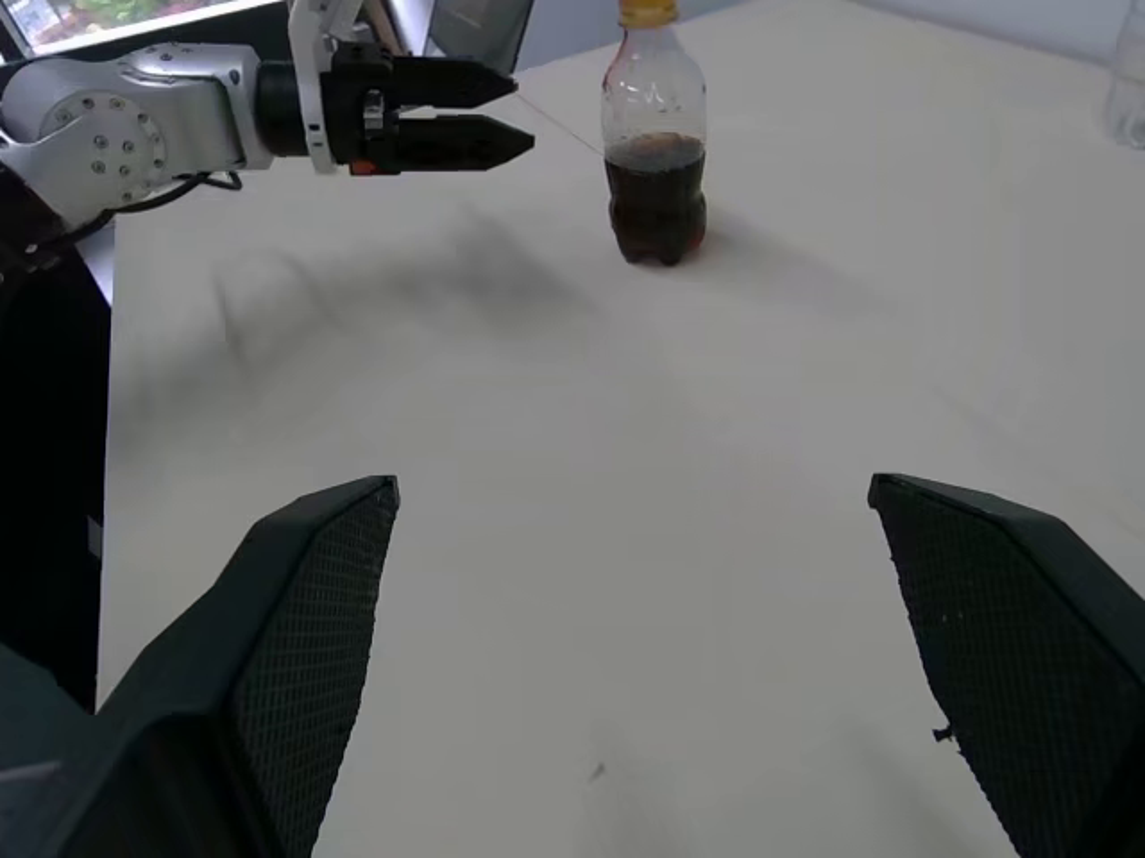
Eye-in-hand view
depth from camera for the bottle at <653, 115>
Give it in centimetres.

About 37 centimetres.

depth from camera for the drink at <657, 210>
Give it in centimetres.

About 40 centimetres.

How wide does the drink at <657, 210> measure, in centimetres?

About 5 centimetres.

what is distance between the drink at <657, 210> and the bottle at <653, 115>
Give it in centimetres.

About 5 centimetres.

